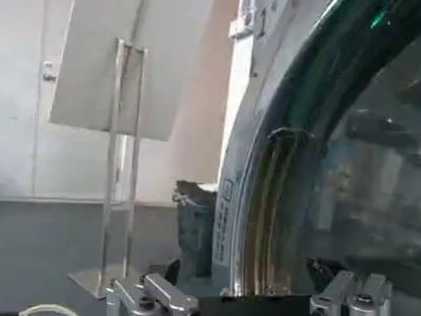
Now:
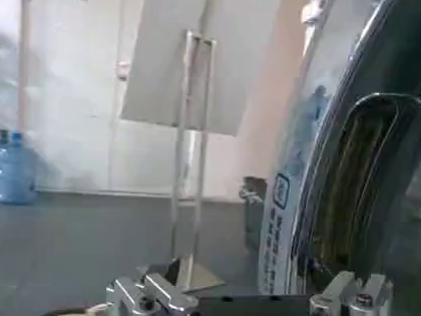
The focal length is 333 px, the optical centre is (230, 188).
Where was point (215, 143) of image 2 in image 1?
[146, 148]
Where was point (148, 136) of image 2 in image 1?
[77, 140]
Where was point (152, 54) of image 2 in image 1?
[83, 59]
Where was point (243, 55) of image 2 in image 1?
[174, 65]
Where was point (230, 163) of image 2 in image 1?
[163, 167]
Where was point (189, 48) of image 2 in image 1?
[121, 56]
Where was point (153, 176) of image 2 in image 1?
[82, 181]
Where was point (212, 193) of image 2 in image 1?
[144, 197]
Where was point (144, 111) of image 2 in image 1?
[74, 116]
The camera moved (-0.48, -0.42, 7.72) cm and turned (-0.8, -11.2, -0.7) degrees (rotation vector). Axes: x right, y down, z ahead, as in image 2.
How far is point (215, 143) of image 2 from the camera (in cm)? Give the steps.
Match in image 1: (146, 148)
Lens distortion: small
With the camera's turn undone = (146, 148) rotated by (0.8, 11.2, 0.7) degrees = (213, 144)
Parallax in x = 213 - 215 = -2 px, too small to triangulate
Depth ~ 315.8 cm
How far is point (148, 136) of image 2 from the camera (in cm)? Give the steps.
Match in image 1: (77, 140)
Lens distortion: small
With the camera's turn undone = (77, 140) rotated by (0.8, 11.2, 0.7) degrees = (151, 137)
Parallax in x = 151 - 148 = 3 px, too small to triangulate
Depth ~ 319.1 cm
